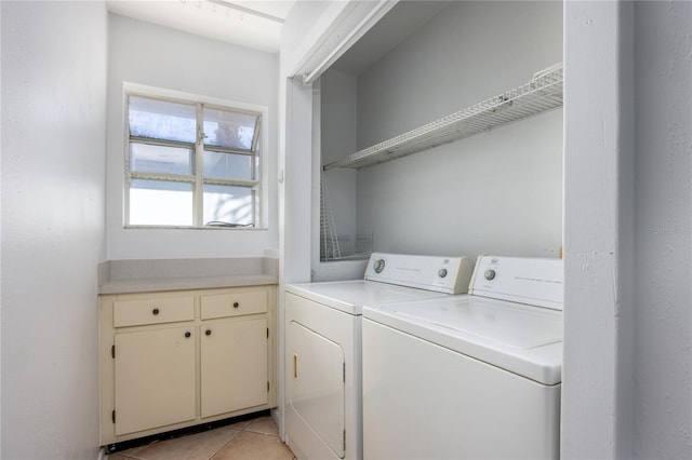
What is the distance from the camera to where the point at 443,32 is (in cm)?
224

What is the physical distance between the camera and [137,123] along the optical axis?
2.65 m

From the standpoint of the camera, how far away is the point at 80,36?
5.10 ft

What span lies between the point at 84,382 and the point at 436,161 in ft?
7.06

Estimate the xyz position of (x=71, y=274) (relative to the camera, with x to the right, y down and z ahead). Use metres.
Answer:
(-1.05, 0.17, 1.40)

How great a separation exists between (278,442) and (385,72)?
266cm

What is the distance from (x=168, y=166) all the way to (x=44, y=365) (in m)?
1.98

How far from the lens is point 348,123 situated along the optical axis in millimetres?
3141

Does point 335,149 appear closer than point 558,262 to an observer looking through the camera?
No

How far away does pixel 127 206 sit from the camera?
8.40 feet

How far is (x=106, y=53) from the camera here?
7.70 ft

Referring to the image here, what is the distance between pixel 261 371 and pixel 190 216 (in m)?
1.27

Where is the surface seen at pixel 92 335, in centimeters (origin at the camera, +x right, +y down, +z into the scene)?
(-129, 54, 186)

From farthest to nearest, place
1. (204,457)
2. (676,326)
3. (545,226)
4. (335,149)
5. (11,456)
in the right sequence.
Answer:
(335,149), (204,457), (545,226), (11,456), (676,326)

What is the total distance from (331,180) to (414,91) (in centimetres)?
96

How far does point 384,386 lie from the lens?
126cm

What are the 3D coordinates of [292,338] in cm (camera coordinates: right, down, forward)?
(-30, 62, 207)

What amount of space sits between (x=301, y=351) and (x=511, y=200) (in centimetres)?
134

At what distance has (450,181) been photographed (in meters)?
2.17

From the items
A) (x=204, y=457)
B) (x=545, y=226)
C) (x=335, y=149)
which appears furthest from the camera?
(x=335, y=149)

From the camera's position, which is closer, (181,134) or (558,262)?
(558,262)

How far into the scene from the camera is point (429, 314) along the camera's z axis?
1241 mm

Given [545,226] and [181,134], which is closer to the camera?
[545,226]
